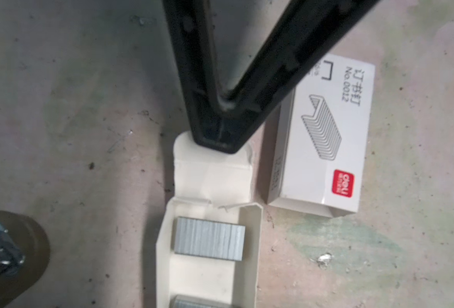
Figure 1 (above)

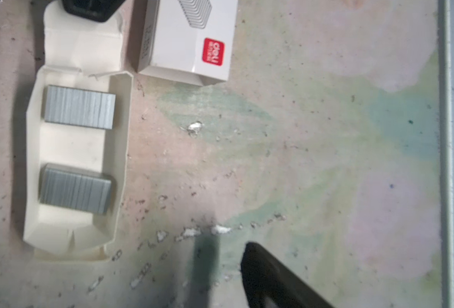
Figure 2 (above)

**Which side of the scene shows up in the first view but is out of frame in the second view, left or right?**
left

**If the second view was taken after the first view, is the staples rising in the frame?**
yes

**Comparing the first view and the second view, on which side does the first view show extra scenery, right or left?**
left

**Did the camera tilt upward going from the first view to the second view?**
no

